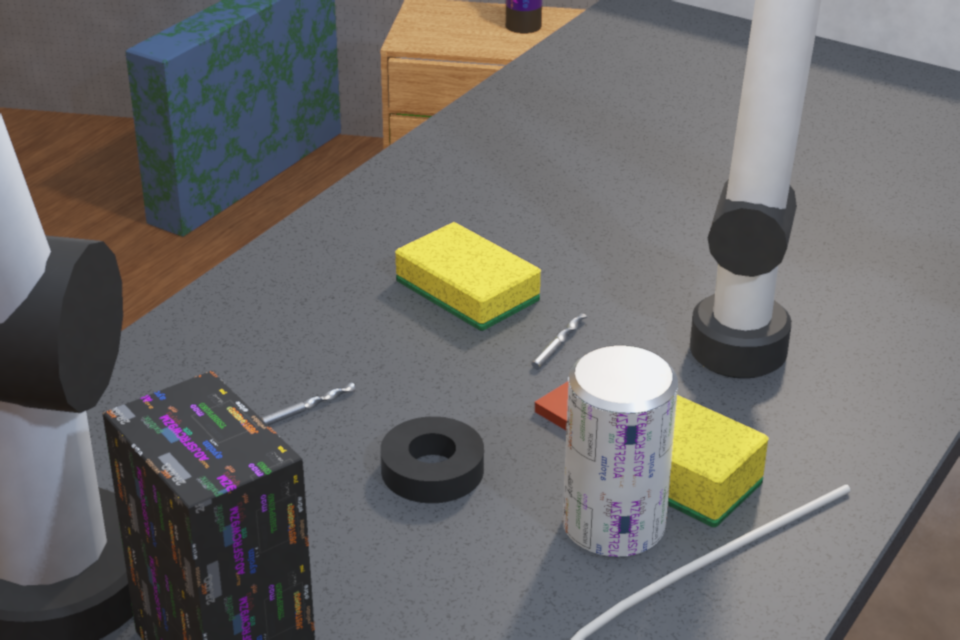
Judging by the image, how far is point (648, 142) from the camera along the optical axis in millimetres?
1511

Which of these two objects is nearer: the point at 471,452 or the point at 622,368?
the point at 622,368

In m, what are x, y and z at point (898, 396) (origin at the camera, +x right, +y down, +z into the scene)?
(0.300, 0.055, 1.193)

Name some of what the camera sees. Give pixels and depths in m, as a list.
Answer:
- box (210, 517): 0.850 m

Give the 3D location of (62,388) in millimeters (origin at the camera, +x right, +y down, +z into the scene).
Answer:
(-219, 36, 875)

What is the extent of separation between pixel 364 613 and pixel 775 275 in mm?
394

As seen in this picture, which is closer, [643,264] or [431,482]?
[431,482]

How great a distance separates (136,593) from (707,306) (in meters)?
0.48

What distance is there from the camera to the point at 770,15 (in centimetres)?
106.7

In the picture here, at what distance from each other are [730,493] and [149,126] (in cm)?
217.7

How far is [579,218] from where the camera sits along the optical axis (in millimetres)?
1398

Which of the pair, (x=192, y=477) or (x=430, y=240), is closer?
(x=192, y=477)

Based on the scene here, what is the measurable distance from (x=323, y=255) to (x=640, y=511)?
427mm

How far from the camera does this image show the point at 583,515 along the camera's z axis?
1.04 m

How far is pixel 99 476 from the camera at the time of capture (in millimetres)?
1115

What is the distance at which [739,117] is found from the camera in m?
1.12

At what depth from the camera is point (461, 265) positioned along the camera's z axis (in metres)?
1.28

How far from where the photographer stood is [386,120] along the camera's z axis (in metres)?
2.72
